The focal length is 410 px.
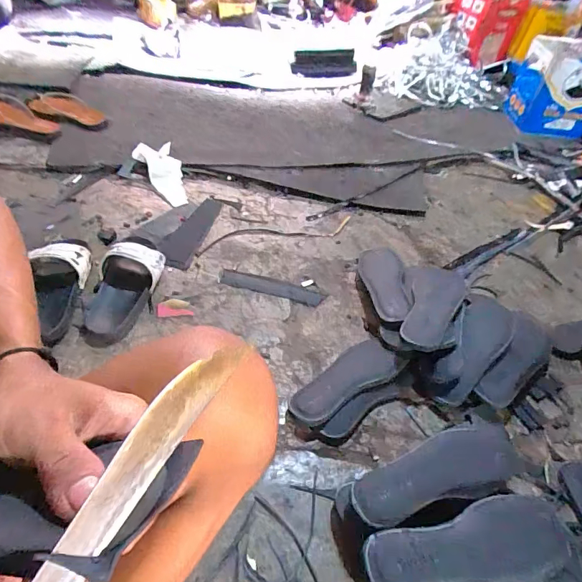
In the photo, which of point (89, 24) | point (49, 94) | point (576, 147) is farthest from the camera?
point (89, 24)

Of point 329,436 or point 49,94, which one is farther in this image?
point 49,94

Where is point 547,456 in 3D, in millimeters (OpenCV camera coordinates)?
(414, 266, 666)

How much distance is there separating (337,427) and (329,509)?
0.389 feet

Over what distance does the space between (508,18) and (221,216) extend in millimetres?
1459

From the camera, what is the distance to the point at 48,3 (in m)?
2.05

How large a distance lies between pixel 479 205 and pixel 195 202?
785 mm

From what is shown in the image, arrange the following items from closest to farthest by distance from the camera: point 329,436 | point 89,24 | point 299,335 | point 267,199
point 329,436
point 299,335
point 267,199
point 89,24

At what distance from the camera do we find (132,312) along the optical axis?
777mm

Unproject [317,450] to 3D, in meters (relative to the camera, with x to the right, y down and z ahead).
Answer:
(0.039, 0.236, 0.612)

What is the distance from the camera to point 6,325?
25.2cm

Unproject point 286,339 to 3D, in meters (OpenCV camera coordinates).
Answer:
(-0.009, 0.091, 0.781)

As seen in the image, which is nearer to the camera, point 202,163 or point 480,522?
point 480,522

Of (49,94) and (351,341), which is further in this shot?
(49,94)

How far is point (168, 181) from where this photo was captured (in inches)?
42.07

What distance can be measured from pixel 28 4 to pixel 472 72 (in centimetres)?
213.6

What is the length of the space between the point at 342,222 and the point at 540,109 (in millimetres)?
962

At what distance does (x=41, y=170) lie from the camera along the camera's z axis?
41.93 inches

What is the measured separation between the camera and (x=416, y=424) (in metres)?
0.68

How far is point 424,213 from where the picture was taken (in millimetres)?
1135

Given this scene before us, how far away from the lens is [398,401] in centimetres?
70.1

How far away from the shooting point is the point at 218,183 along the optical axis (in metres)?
1.12

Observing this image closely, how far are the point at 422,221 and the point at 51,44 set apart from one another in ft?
5.18
